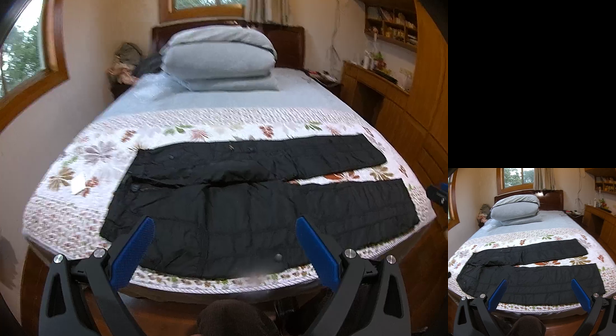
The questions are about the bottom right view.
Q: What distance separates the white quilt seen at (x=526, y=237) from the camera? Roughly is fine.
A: 76 cm.
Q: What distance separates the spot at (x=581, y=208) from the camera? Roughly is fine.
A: 183 cm.
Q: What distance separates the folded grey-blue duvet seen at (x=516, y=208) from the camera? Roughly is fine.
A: 101 cm.
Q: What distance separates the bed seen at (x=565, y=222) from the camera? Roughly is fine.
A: 103 cm.
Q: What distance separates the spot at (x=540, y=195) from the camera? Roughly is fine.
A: 170 cm.
